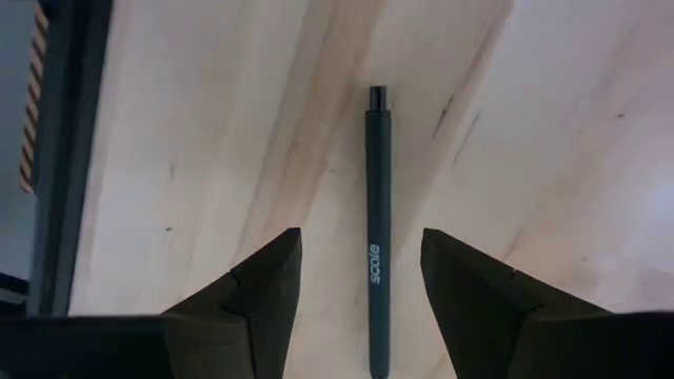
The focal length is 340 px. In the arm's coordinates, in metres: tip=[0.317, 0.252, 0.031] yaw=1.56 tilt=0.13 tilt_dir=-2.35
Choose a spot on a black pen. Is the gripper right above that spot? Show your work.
Black pen: at (378, 225)
Going straight down, the gripper lands at: (369, 210)
Error right in the image ≈ 0.004 m
Error up in the image ≈ -0.007 m
Image right, in the arm's axes = (cos(yaw), sin(yaw)) = (cos(1.56), sin(1.56)) = (0.011, 1.000)
Image up, in the arm's axes = (-sin(yaw), cos(yaw)) = (-1.000, 0.011)
Move = error right × image right + error up × image up = 0.004 × (0.011, 1.000) + (-0.007) × (-1.000, 0.011) = (0.007, 0.004) m
Target = tip + move = (0.317, 0.252) + (0.007, 0.004) = (0.324, 0.256) m
Distance to move = √(0.007² + 0.004²) = 0.008 m
Lined up (within 0.02 m)? 0.008 < 0.02, so yes
